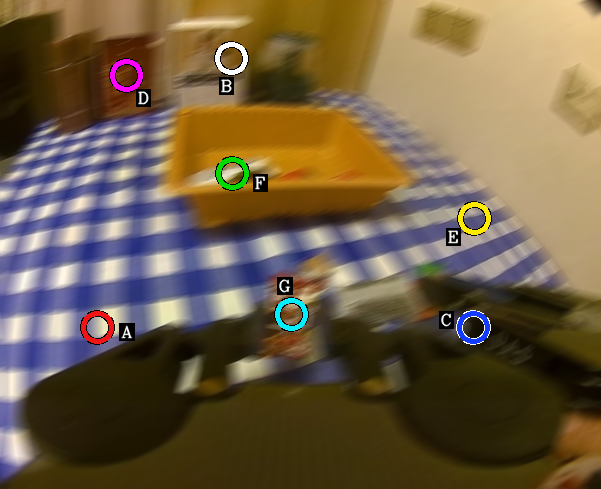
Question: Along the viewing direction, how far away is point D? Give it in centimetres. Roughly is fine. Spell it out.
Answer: Thirty-nine centimetres

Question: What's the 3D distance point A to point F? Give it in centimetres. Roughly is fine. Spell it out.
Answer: Twenty-two centimetres

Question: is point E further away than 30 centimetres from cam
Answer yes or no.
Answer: Yes

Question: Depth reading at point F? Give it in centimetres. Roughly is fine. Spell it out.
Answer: Thirty-one centimetres

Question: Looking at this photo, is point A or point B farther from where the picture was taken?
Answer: Point B

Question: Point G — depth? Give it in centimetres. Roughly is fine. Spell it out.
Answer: Fifteen centimetres

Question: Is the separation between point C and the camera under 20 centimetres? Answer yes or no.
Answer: Yes

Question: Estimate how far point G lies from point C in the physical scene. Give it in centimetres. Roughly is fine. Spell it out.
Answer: Nine centimetres

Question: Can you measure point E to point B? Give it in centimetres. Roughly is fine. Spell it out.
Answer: Fifty-one centimetres

